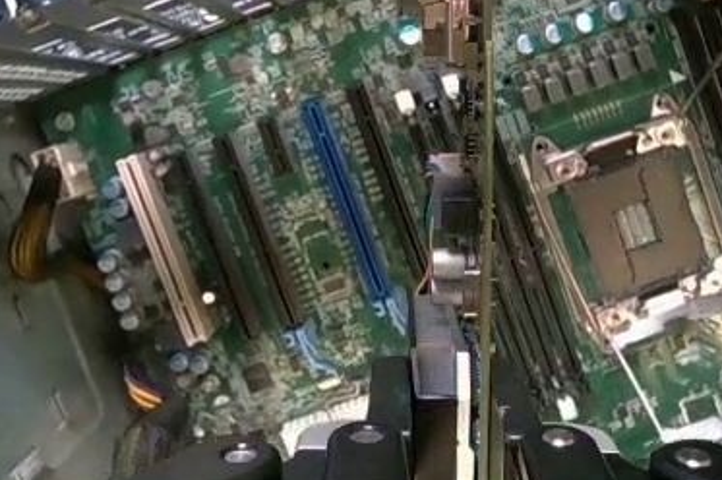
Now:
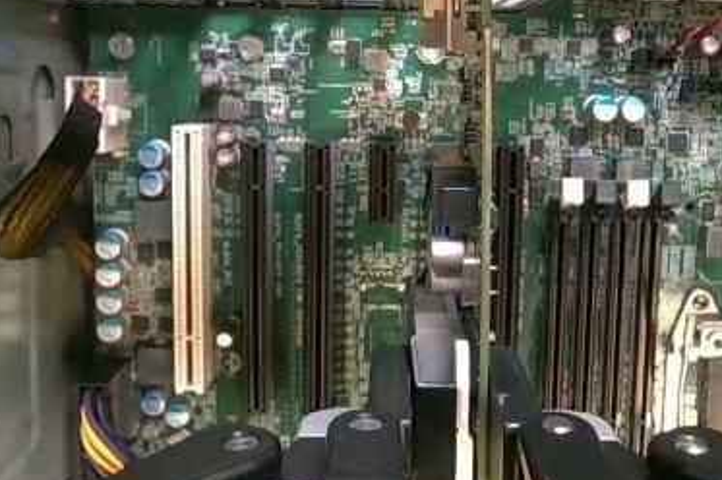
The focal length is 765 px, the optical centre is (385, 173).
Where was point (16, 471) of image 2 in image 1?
[92, 430]
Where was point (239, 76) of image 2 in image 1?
[151, 111]
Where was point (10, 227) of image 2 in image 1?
[20, 257]
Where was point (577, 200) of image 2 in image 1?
[411, 105]
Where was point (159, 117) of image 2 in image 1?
[108, 160]
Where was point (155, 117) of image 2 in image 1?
[106, 161]
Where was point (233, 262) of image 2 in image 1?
[197, 243]
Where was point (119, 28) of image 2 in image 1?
[59, 110]
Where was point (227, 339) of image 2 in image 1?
[210, 296]
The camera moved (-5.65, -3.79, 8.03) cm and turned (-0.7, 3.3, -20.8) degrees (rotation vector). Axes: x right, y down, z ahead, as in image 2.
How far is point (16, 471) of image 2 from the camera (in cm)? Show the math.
Match in image 1: (92, 430)
Lens distortion: small
Corrected for the turn = (92, 430) rotated by (0.7, -3.3, 20.8) degrees = (-31, 295)
Disparity in y = 295 - 471 = -176 px
Pixels from centre = 295 - 173 = 122 px
Depth = (focal length * move down - pixels from centre * move ahead) / disparity = (765 * (-3.79) - 122 * 8.03) / (-176) = (-2899.35 - 979.66) / (-176) = -3879.01 / (-176) = 22.0 cm
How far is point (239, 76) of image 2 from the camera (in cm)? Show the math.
Match in image 1: (151, 111)
Lens distortion: small
Corrected for the turn = (151, 111) rotated by (0.7, -3.3, 20.8) degrees = (142, 12)
Disparity in x = 142 - 239 = -97 px
Pixels from centre = 142 - 385 = -243 px
Depth = (focal length * move right - pixels from centre * move ahead) / disparity = (765 * (-5.65) - (-243) * 8.03) / (-97) = (-4322.25 - (-1951.29)) / (-97) = -2370.96 / (-97) = 24.4 cm
